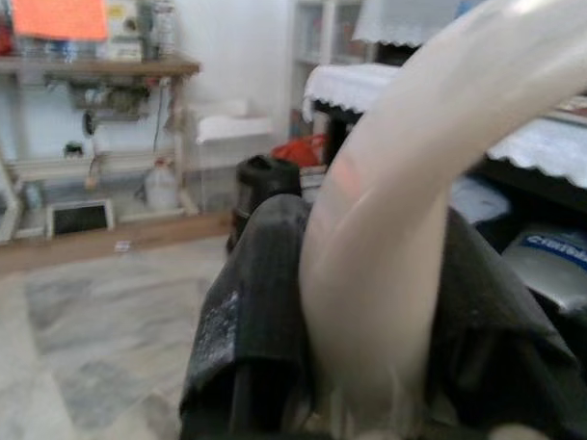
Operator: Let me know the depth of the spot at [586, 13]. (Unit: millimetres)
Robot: The depth is 65 millimetres.
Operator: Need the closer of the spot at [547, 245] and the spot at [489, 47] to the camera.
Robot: The spot at [489, 47].
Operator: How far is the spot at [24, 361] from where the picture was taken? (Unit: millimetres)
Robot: 1072 millimetres or so.
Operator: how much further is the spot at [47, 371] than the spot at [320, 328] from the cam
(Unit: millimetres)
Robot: It's 984 millimetres farther away.
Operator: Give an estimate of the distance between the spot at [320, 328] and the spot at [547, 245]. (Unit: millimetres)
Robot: Best guess: 885 millimetres.
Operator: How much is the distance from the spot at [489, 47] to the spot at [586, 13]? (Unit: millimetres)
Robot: That's roughly 15 millimetres.
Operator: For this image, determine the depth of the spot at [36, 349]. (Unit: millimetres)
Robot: 1110 millimetres from the camera.
